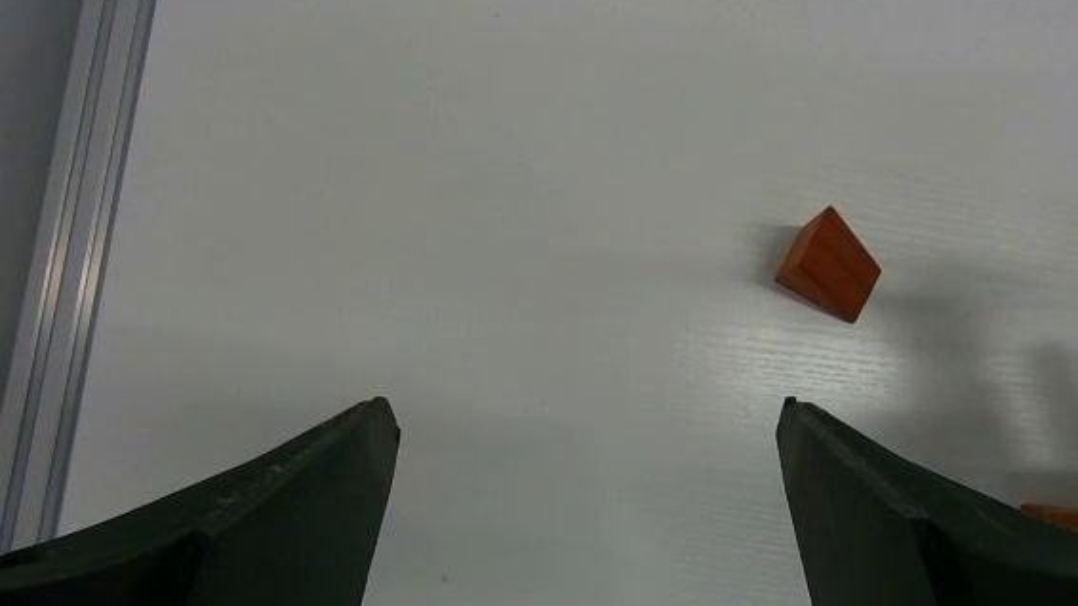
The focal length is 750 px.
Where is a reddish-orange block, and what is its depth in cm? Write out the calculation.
Pixel: (827, 265)
Opposite edges: (813, 301), (853, 231)
Size in the image = sqrt((853 - 813)^2 + (301 - 231)^2) = 81 px
Physical size ≈ 3.4 cm
Depth = focal length * physical size / size in the image = 750 * 3.4 / 81 = 31.5 cm
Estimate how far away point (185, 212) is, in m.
0.337
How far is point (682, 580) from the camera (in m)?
0.327
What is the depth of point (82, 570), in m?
0.066
